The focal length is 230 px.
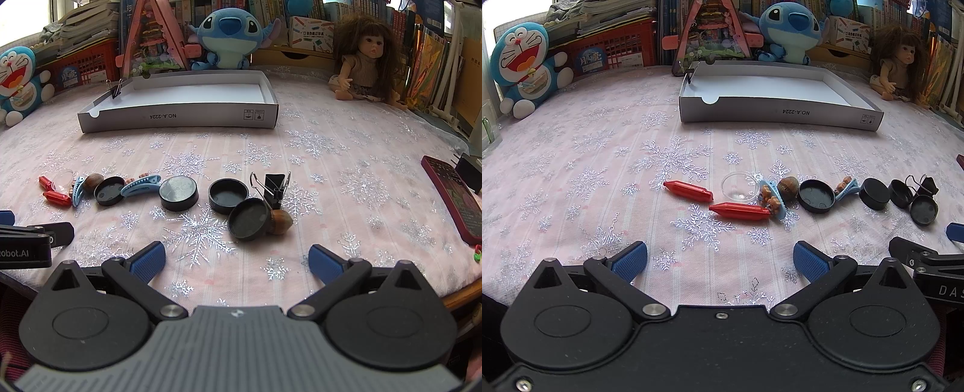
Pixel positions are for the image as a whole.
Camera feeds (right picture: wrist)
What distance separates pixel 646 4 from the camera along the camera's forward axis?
383 mm

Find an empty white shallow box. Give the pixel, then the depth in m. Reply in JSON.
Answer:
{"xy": [778, 113], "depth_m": 0.271}

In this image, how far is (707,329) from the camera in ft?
0.17

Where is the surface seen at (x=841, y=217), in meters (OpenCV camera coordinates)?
(0.104, 0.024, 0.173)

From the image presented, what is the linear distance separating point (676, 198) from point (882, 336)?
0.569 ft

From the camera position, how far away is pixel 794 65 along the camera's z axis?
0.43 m

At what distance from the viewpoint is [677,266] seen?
0.14 meters

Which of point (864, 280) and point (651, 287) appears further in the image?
point (651, 287)

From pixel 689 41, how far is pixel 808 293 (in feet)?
1.68

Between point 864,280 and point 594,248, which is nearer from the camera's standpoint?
point 864,280

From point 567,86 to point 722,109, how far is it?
1.556ft

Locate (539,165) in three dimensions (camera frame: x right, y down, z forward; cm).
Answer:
(-23.8, -3.2, 22.3)

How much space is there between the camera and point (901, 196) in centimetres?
18.5

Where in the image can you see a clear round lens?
(739, 189)

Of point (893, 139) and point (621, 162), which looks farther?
point (893, 139)

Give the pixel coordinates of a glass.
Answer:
(487, 132)

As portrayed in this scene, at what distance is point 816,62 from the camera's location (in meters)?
0.51

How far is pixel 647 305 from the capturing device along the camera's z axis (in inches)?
2.44

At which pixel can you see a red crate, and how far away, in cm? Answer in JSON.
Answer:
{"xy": [614, 52], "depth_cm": 46.8}

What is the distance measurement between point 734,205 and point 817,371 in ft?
0.46

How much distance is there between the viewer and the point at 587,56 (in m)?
0.46
